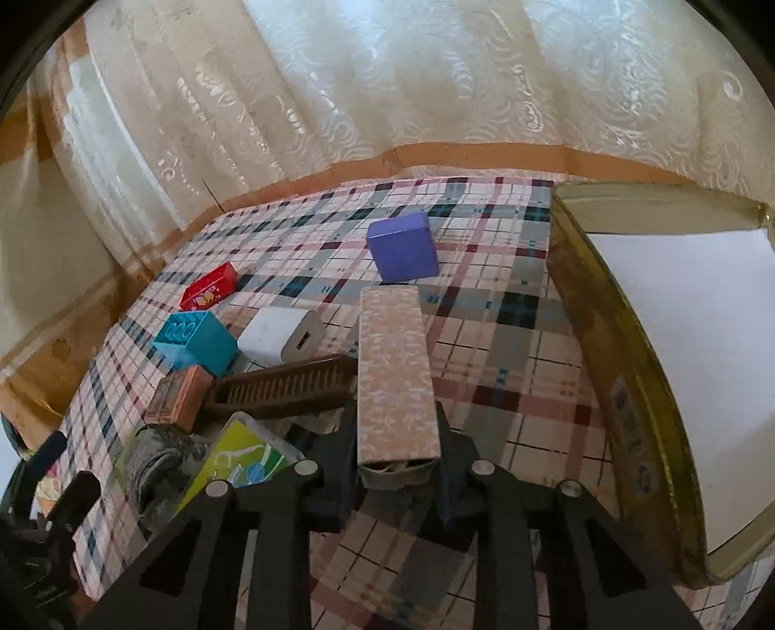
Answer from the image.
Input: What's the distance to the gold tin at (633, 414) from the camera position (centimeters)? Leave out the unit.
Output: 7.3
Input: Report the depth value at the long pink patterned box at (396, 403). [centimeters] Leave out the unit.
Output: 9.2
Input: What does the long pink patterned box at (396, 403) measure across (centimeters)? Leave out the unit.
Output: 2.4
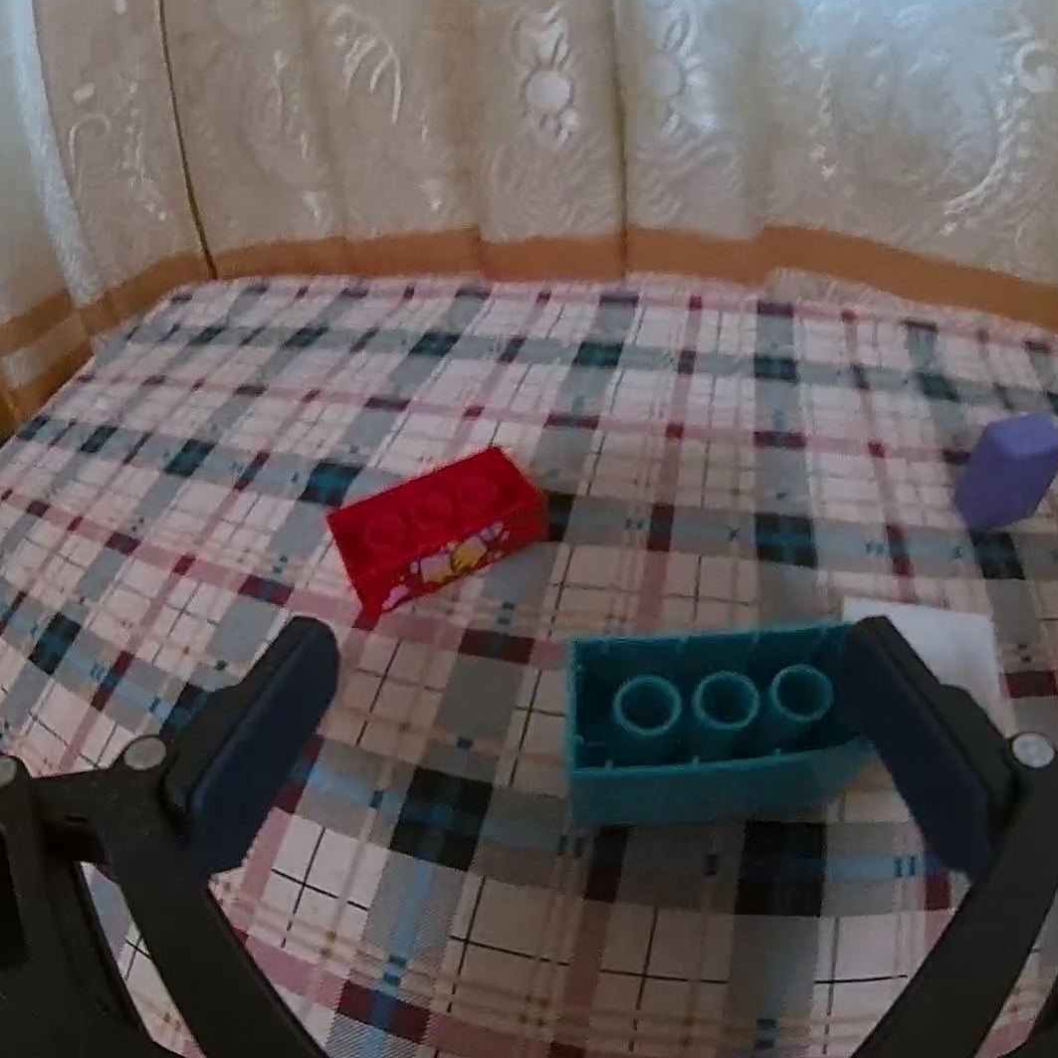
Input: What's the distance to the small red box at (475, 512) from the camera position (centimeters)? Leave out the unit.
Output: 18.4
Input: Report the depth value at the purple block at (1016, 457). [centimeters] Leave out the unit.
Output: 17.2
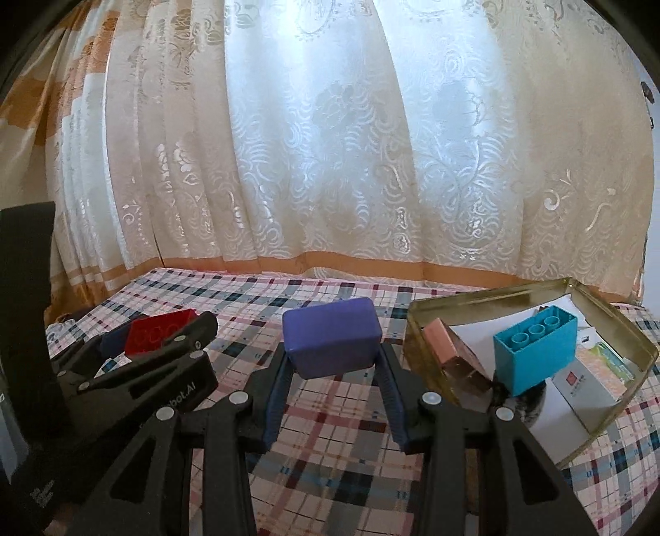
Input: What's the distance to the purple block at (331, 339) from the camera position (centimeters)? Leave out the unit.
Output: 9.7
